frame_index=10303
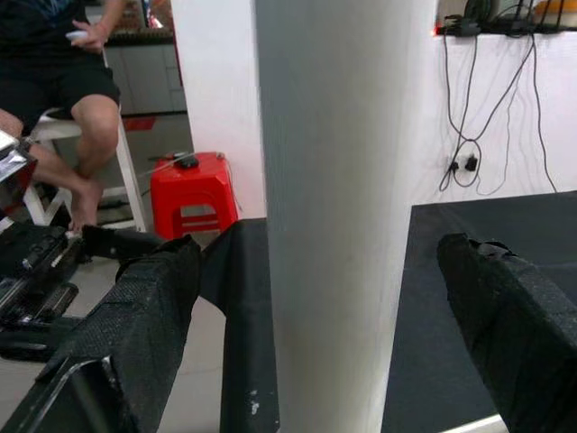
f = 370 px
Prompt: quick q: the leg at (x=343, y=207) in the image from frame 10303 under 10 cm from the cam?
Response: Yes

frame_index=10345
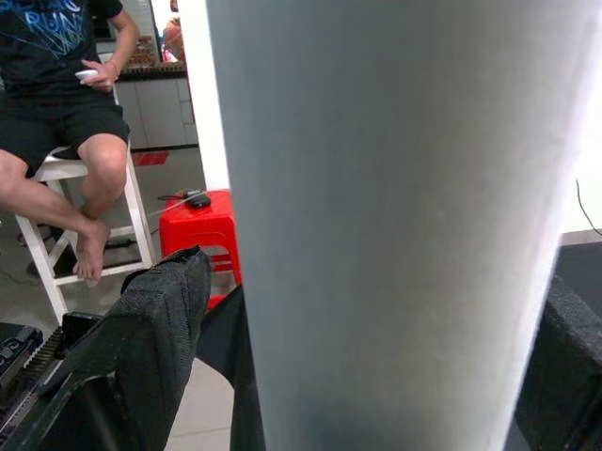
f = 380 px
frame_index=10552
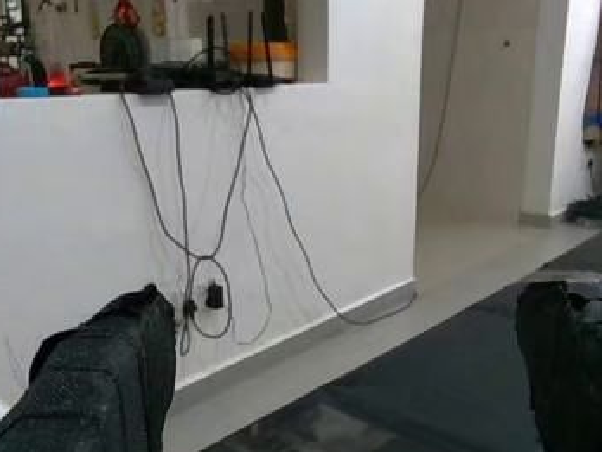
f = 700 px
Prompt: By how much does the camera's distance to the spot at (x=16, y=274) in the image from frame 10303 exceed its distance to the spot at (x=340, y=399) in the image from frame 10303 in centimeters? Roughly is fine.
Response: 8

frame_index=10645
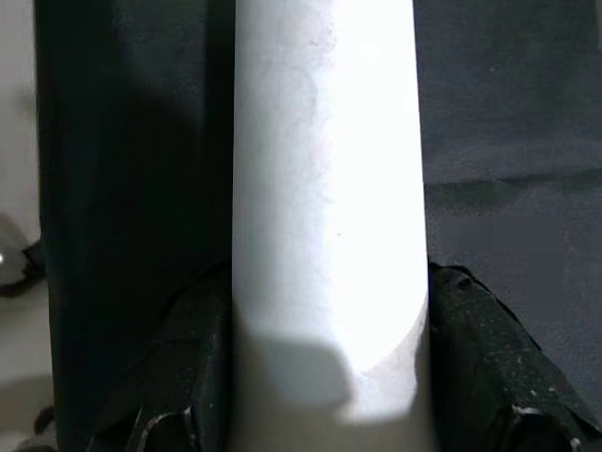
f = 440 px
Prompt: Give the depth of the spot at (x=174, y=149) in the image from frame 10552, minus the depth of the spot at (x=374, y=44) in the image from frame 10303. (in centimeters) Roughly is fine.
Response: 150

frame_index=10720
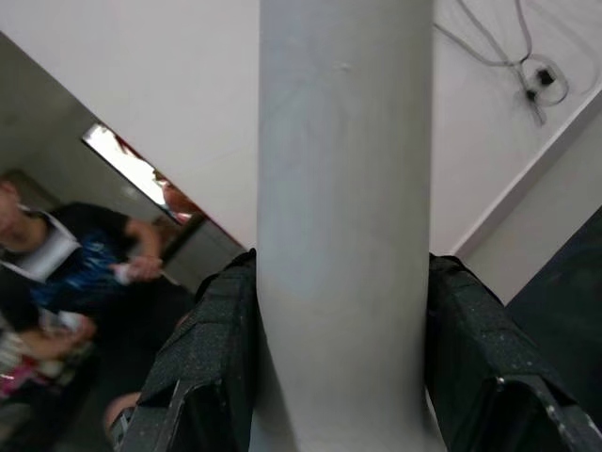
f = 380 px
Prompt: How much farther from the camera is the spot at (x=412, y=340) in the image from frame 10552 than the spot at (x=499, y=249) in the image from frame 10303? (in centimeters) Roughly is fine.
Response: 43

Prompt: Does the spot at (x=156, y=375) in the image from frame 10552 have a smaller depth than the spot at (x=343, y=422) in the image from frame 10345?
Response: No

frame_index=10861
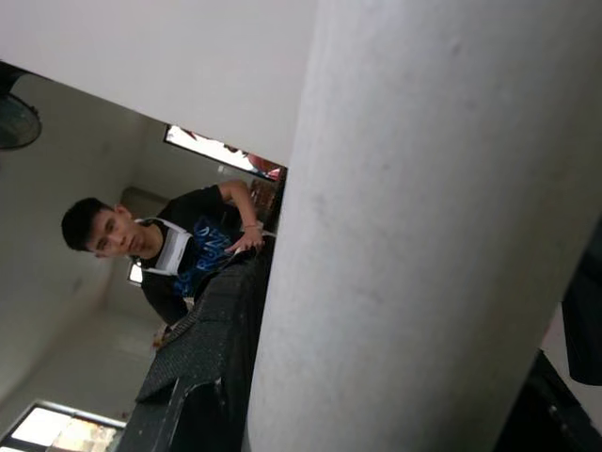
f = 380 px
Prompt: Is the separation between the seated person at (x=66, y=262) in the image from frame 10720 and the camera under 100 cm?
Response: No

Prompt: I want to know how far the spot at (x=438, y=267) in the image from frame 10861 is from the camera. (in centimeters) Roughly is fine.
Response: 5

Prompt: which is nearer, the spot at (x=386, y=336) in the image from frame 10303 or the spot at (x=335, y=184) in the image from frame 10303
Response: spot at (x=335, y=184) in the image from frame 10303

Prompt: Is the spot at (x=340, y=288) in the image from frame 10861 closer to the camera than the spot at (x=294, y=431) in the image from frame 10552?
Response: Yes

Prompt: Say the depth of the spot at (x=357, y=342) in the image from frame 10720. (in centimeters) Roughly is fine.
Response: 7

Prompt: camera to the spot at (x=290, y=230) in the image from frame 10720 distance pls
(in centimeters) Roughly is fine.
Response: 7

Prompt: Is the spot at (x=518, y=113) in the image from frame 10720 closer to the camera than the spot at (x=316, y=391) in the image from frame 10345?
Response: No

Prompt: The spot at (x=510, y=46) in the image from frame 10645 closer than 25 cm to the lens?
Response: Yes

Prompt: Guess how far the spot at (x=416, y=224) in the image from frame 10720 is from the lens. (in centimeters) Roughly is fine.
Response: 8

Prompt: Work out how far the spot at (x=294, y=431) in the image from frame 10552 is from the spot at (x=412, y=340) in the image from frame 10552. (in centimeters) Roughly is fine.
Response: 15

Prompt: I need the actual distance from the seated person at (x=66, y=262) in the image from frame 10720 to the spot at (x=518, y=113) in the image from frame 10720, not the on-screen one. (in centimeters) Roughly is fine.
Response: 145

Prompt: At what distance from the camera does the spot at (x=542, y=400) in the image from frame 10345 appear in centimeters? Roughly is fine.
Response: 7

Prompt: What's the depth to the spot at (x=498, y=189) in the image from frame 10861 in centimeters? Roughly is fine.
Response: 5

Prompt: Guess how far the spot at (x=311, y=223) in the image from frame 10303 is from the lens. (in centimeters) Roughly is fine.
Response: 8

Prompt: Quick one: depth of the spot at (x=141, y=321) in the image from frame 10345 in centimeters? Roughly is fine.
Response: 7

